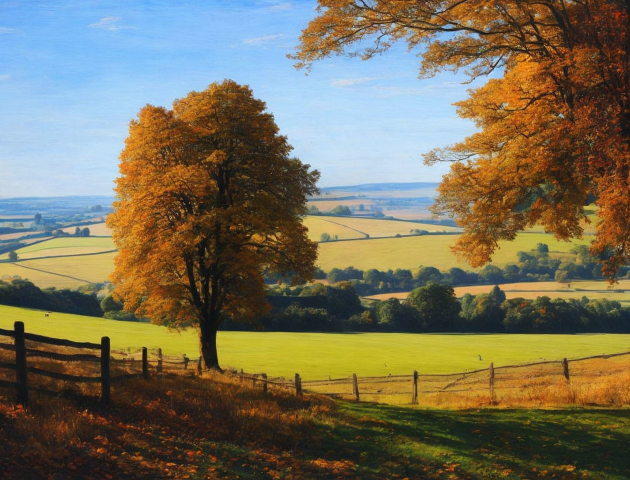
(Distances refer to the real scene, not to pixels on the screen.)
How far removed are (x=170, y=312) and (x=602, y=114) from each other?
21841 mm

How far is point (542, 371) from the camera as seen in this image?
44906 millimetres

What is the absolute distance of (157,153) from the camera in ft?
99.1

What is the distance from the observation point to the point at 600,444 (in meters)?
17.1

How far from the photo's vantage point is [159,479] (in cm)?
1199

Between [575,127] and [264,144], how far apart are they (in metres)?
14.2

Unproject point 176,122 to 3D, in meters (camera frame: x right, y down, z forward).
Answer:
(-6.50, -5.53, 29.94)

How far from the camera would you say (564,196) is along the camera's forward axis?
2602 cm

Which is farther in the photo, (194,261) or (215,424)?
(194,261)

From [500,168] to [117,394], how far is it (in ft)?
57.7

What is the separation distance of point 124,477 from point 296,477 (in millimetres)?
3340

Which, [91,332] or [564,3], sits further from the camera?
[91,332]

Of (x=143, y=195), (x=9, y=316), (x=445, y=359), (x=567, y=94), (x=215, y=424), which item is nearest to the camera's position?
(x=215, y=424)

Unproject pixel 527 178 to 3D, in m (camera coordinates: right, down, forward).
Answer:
(8.65, -2.51, 26.03)

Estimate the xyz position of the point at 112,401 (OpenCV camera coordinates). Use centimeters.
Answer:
(-526, 419, 1661)

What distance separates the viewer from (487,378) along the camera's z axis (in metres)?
45.2

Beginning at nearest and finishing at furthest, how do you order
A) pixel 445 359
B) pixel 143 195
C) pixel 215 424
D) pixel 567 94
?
pixel 215 424 < pixel 567 94 < pixel 143 195 < pixel 445 359

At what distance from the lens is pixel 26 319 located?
241ft

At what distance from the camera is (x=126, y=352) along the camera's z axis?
5153cm

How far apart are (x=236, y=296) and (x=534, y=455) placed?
62.2ft

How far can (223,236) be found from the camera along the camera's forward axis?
28.8 meters

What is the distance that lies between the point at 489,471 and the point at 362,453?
117 inches
